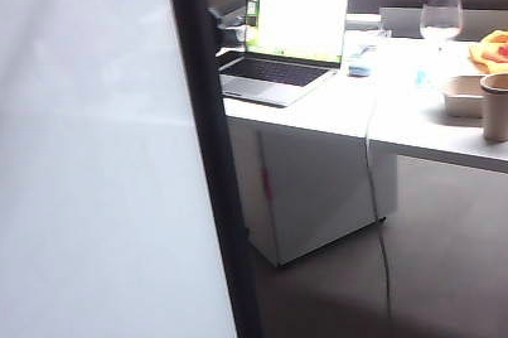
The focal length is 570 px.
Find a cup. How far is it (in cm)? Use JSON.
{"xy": [503, 88], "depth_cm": 94.7}
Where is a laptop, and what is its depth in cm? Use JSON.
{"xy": [296, 10], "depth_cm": 142.8}
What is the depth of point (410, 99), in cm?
120.2
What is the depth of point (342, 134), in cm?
110.9
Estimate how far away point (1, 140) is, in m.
0.40
